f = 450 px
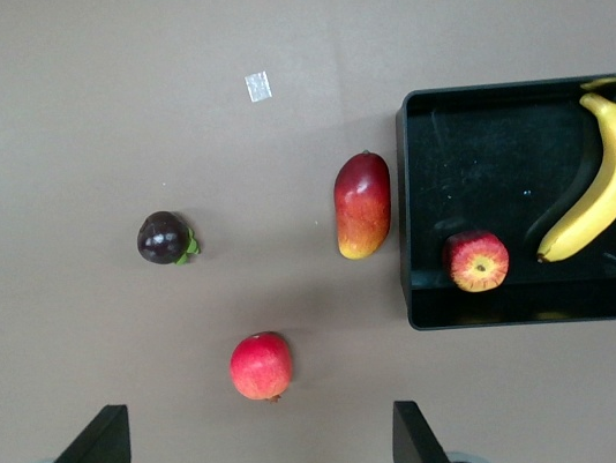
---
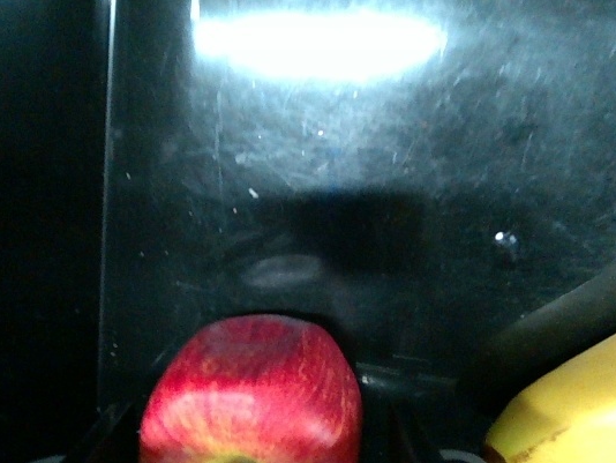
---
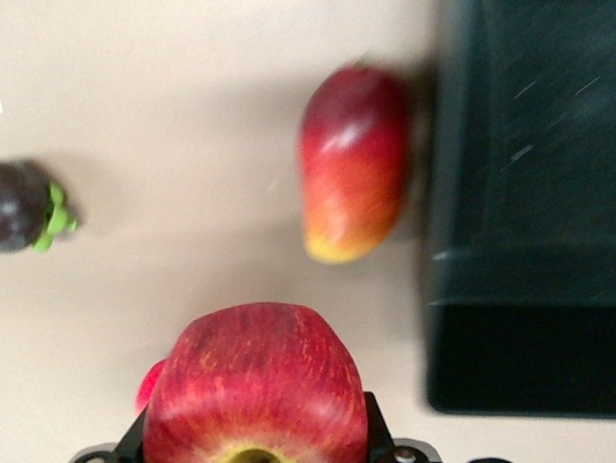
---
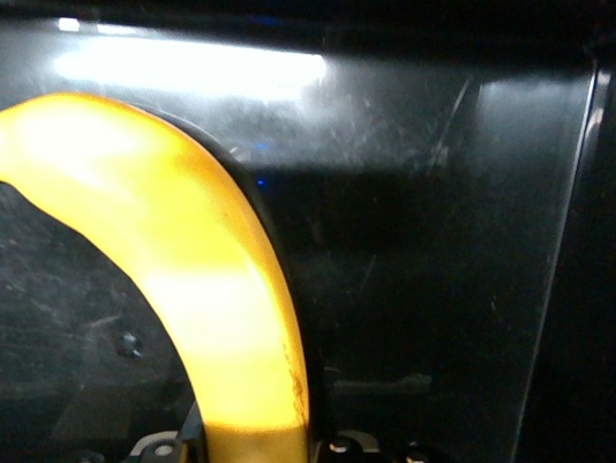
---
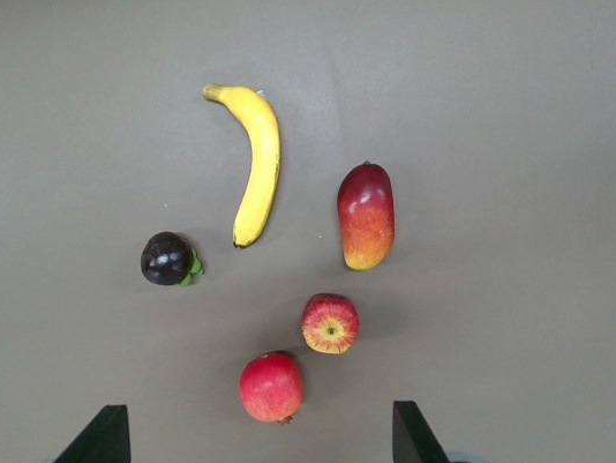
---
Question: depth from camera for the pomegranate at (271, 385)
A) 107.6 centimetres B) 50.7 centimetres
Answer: B)

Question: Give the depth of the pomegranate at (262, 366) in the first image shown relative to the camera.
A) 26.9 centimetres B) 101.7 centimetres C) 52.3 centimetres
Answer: C)

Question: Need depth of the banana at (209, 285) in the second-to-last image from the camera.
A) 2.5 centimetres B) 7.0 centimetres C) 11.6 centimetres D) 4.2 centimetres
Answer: C)

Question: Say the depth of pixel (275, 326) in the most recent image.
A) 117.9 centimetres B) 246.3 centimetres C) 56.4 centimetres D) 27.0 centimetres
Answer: C)

